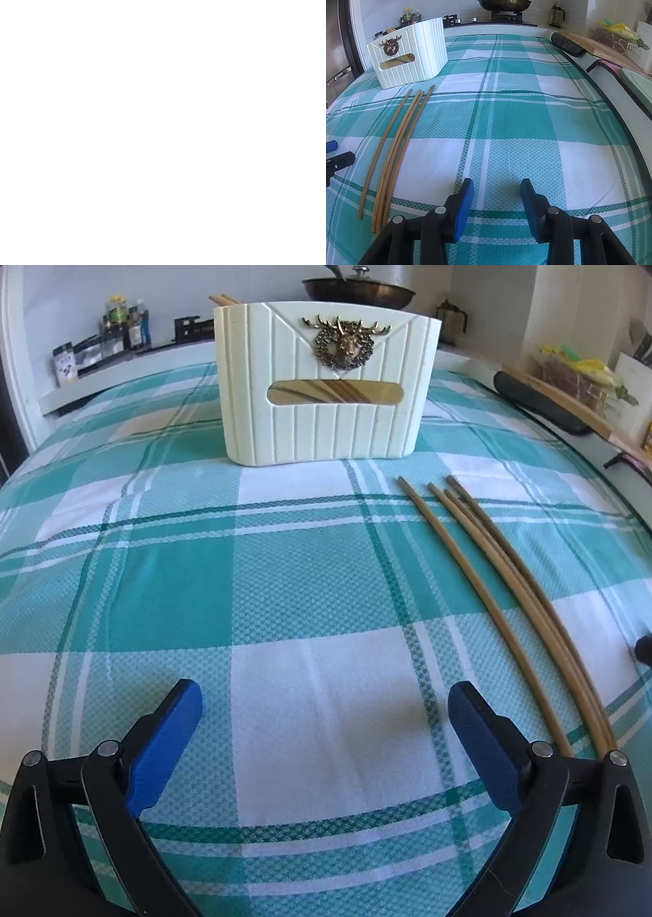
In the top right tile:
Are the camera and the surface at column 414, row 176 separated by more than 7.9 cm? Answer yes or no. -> Yes.
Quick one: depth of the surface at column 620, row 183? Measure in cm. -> It's roughly 10.4 cm from the lens.
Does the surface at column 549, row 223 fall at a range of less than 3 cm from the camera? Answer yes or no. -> No.
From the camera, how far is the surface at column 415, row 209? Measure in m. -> Roughly 0.106 m from the viewpoint.
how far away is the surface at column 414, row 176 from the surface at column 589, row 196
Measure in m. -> roughly 0.170 m
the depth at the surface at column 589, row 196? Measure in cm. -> It's about 10.4 cm away.
